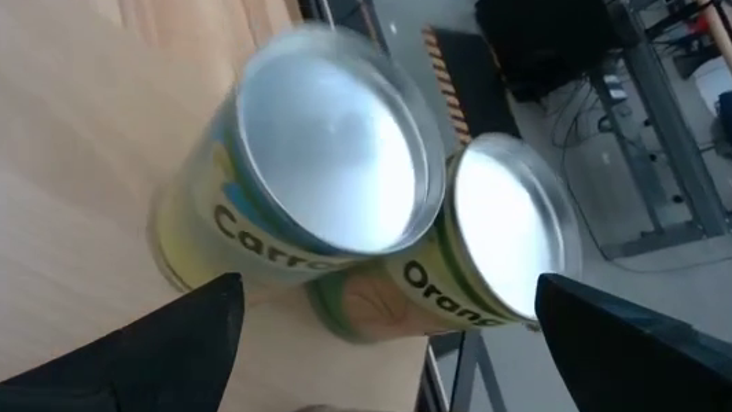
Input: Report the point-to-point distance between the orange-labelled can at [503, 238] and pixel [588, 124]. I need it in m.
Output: 3.03 m
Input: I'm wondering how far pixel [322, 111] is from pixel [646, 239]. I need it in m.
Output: 2.89 m
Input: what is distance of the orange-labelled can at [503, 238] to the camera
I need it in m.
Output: 0.15 m
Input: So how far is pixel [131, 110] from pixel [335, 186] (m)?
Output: 0.12 m
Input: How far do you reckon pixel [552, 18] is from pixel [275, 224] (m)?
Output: 2.39 m
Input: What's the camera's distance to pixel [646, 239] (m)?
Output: 2.52 m
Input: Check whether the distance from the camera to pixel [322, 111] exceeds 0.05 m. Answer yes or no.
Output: Yes
